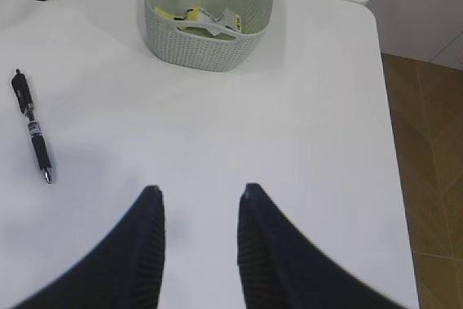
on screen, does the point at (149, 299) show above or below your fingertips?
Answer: below
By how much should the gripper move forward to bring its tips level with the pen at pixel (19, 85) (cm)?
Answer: 33.3
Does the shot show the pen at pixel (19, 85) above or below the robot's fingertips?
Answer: above
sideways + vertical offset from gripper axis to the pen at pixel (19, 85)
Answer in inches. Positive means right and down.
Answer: [-7.7, 3.4]
